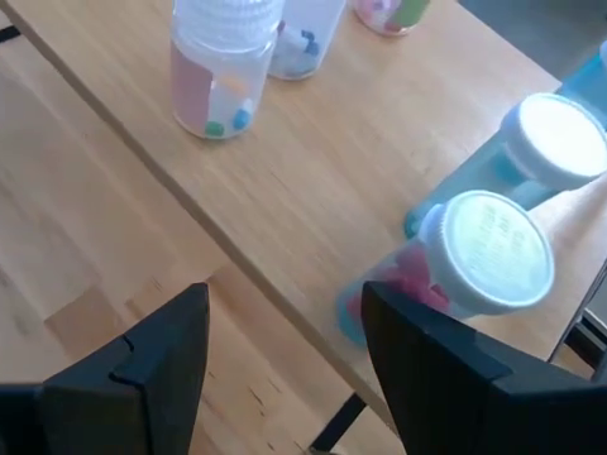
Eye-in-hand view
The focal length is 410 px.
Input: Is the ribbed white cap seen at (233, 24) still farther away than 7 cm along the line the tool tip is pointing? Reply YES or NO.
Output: NO
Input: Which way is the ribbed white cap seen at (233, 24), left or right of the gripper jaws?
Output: left
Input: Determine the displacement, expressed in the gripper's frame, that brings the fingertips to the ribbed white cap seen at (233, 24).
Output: left by 1.6 cm, then up by 6.9 cm, then forward by 3.2 cm
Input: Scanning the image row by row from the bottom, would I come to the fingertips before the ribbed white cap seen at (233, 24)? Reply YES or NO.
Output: YES
